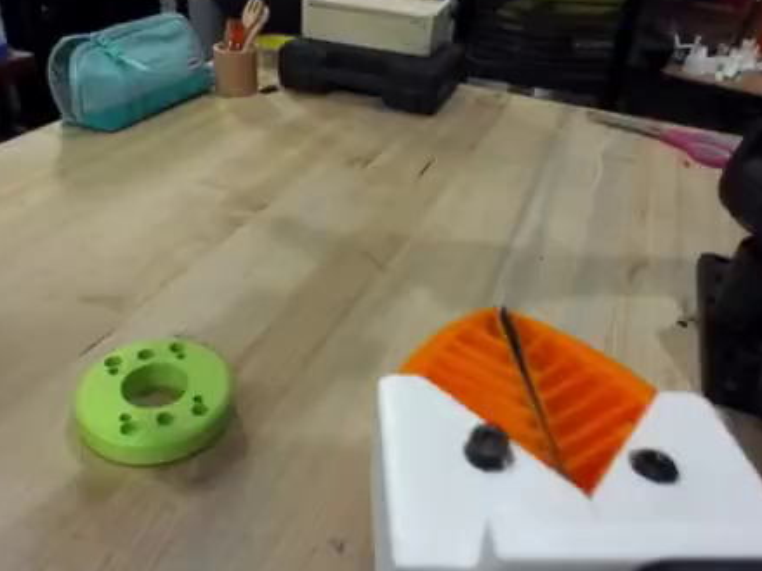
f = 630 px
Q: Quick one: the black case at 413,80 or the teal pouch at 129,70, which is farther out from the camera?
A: the black case
